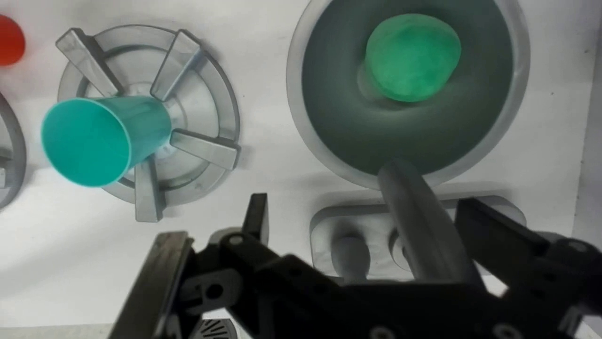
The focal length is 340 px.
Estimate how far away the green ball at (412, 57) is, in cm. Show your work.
True span ≈ 7.3 cm
Edges: (365, 50), (457, 65)
Span in pixels = √((457 - 365)² + (65 - 50)²) = 93 px
Distance = focal length × true span / span in pixels = 340 × 7.3 / 93 = 26.7 cm
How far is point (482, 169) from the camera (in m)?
0.285
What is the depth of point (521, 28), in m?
0.248
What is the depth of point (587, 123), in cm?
26.5
